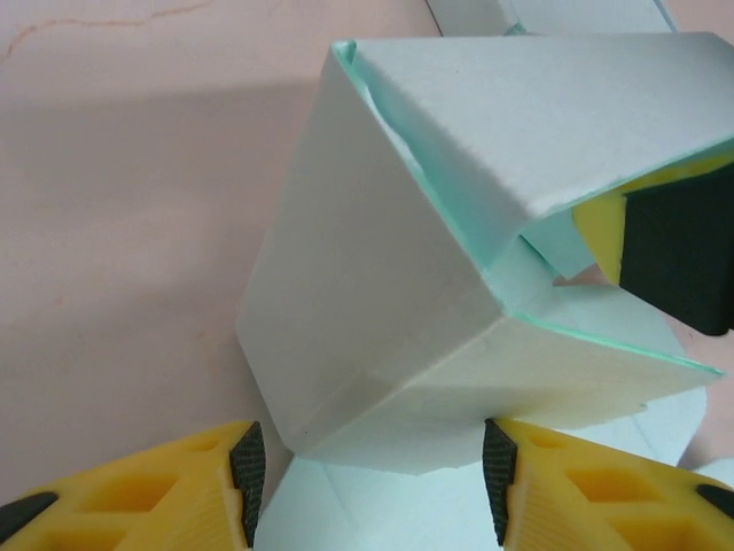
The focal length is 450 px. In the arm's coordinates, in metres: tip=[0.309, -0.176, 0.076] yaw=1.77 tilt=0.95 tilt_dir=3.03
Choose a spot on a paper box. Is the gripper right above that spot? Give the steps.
Paper box: at (404, 318)
Where the gripper would land: (363, 445)
Error right in the image ≈ -0.008 m (measured in the arm's xy plane; from this camera angle, the point appears right of the landing spot)
Error up in the image ≈ 0.016 m
Image right, in the arm's axes = (cos(yaw), sin(yaw)) = (cos(1.77), sin(1.77)) = (-0.198, 0.980)
Image up, in the arm's axes = (-sin(yaw), cos(yaw)) = (-0.980, -0.198)
Move = error right · image right + error up · image up = -0.008 · (-0.198, 0.980) + 0.016 · (-0.980, -0.198) = (-0.014, -0.011) m
New position = tip + move = (0.309, -0.176) + (-0.014, -0.011) = (0.295, -0.187) m
Length of the move = √((-0.014)² + (-0.011)²) = 0.018 m
Lined up (within 0.02 m)? 0.018 < 0.02, so yes
